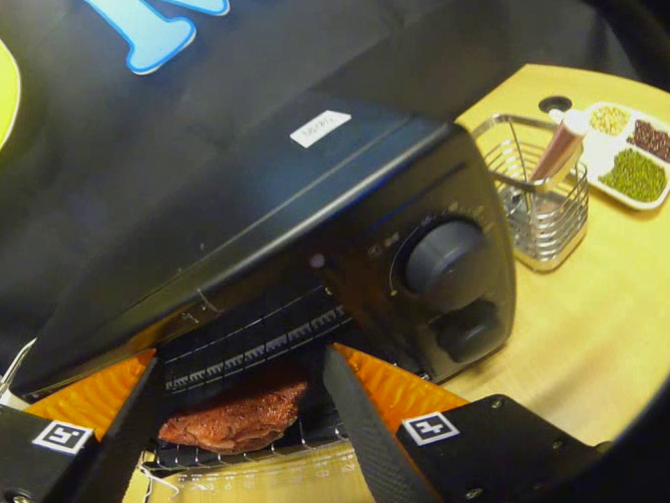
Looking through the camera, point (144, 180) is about 15 in away.
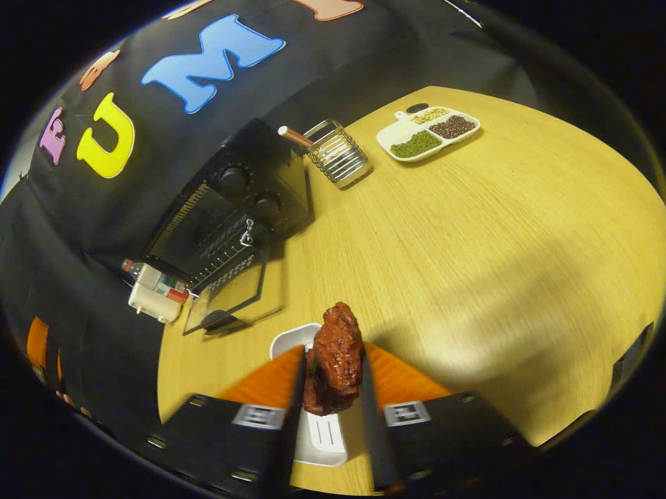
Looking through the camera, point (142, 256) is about 13 in away.
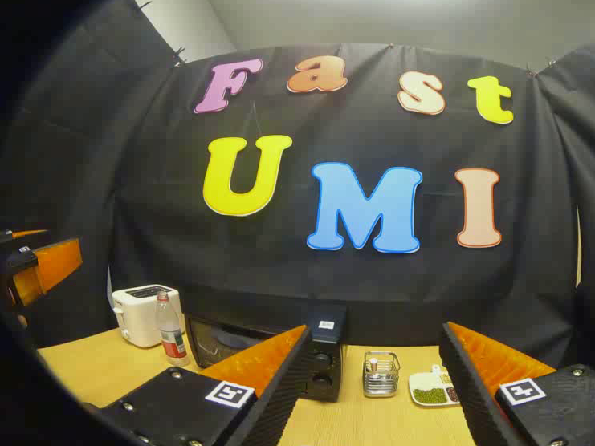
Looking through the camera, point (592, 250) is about 16 in away.
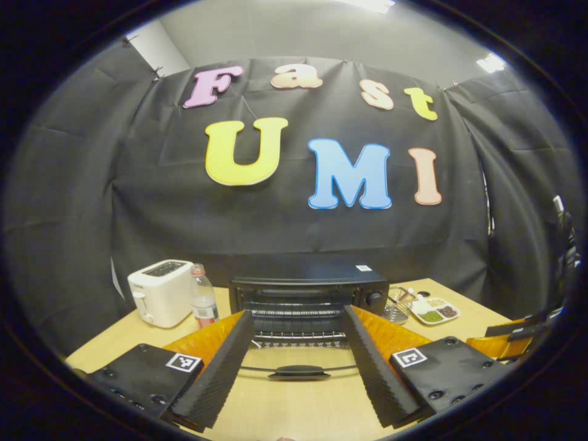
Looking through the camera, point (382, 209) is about 30 in away.
